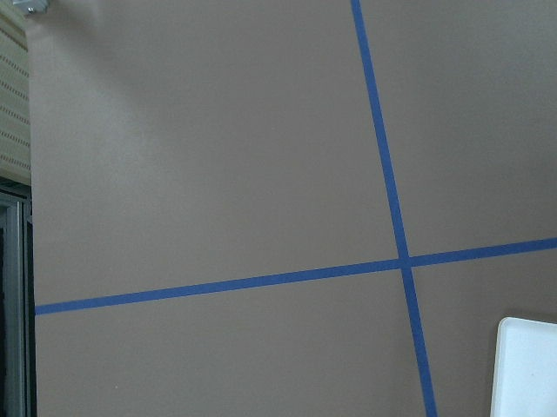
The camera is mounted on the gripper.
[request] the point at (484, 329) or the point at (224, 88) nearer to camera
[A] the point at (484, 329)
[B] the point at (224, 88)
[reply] [A] the point at (484, 329)
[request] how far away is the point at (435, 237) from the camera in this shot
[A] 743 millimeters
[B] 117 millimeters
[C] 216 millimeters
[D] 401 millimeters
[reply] [D] 401 millimeters
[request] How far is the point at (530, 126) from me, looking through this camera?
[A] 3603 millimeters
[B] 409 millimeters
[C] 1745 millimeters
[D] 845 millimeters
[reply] [B] 409 millimeters
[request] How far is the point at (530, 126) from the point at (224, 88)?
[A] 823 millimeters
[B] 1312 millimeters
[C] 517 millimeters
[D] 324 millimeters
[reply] [D] 324 millimeters
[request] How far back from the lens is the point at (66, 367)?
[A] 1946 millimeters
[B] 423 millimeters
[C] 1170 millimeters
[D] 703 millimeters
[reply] [B] 423 millimeters
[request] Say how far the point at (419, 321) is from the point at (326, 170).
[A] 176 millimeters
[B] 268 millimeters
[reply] [A] 176 millimeters
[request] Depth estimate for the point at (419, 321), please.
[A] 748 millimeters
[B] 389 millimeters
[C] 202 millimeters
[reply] [B] 389 millimeters
